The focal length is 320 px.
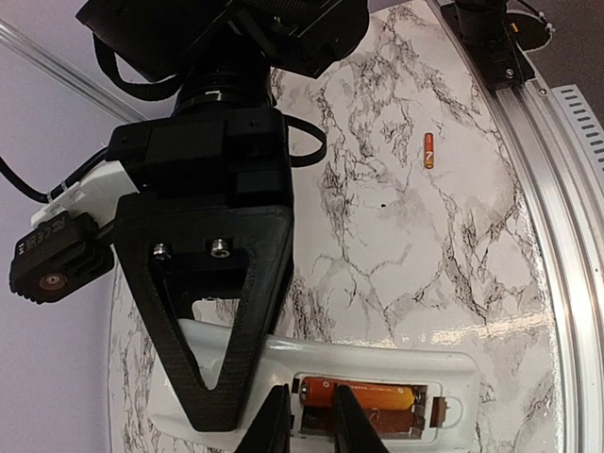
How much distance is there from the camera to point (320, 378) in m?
0.103

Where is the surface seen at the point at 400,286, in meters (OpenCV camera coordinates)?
(0.093, 0.053, 0.307)

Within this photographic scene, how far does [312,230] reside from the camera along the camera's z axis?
37.9 cm

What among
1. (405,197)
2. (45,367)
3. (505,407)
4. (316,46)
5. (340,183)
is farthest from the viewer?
(45,367)

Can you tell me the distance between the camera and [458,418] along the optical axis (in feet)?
0.317

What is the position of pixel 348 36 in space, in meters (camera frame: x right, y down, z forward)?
(0.023, -0.113, 0.158)

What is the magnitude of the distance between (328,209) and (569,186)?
27.5 cm

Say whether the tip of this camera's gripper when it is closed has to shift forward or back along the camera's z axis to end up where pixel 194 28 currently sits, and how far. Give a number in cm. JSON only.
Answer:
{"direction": "forward", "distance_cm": 2.6}

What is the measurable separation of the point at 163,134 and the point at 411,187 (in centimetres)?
29.0

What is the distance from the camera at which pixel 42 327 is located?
17.20 inches

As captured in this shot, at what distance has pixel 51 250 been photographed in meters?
0.109

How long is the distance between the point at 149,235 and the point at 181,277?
3.1 centimetres

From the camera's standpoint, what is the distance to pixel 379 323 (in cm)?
30.5

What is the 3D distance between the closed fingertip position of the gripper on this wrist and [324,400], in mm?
7

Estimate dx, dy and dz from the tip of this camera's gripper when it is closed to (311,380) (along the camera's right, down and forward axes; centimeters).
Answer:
(0.0, -0.3, 0.8)

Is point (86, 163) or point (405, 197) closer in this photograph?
point (86, 163)

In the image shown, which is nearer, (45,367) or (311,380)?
(311,380)

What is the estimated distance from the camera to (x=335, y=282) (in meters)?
0.343

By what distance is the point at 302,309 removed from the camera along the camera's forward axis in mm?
353

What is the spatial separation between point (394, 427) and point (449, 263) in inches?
8.82

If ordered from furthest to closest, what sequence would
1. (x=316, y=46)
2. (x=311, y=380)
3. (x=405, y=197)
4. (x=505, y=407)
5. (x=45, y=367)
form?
(x=45, y=367)
(x=405, y=197)
(x=505, y=407)
(x=316, y=46)
(x=311, y=380)

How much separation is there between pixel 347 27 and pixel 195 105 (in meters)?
0.095

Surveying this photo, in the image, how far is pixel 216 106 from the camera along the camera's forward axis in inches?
5.21

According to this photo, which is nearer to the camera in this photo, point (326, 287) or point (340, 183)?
point (326, 287)

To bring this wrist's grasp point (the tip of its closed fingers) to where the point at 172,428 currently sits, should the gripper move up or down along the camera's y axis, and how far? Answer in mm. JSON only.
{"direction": "down", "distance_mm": 20}

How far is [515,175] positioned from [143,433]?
0.643 metres

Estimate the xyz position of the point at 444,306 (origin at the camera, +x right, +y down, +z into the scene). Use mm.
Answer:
(129, 69, 279)
